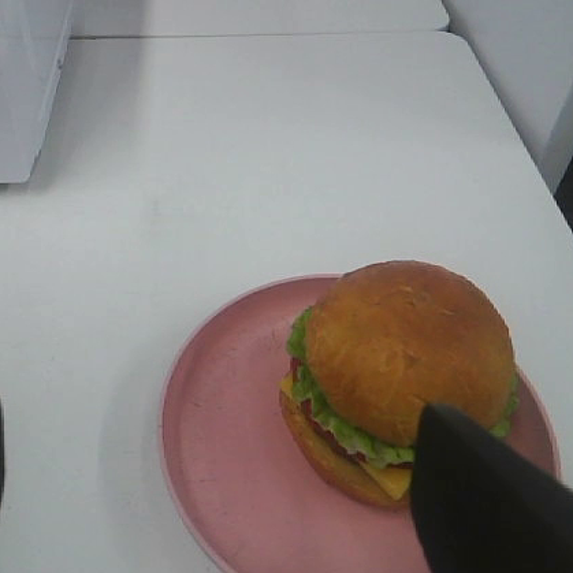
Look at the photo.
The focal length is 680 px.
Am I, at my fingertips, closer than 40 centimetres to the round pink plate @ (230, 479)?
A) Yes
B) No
A
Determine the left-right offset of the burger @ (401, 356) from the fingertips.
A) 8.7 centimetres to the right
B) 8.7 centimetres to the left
A
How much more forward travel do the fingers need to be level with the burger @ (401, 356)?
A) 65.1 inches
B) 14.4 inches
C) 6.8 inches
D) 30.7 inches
C
